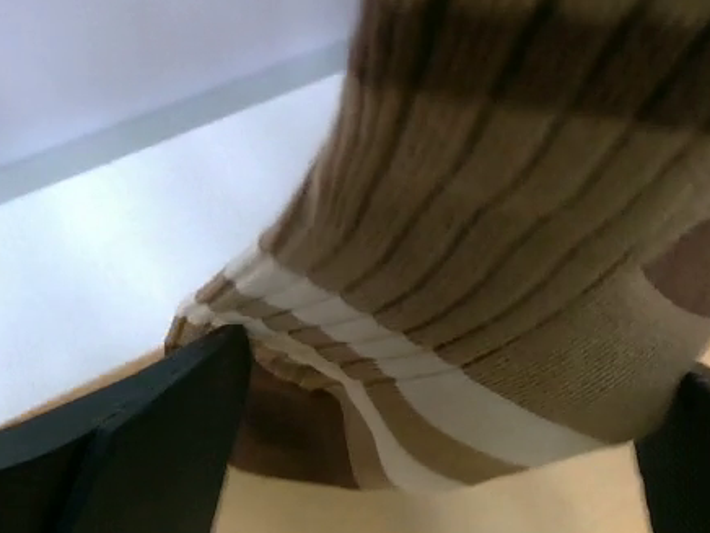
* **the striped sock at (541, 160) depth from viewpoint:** 0.068 m
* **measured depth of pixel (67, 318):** 0.252 m
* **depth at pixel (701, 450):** 0.086 m
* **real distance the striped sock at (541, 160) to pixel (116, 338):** 0.213 m
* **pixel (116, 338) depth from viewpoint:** 0.247 m
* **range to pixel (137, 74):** 0.294 m
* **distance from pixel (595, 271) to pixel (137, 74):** 0.265 m
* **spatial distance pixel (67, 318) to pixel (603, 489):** 0.205 m
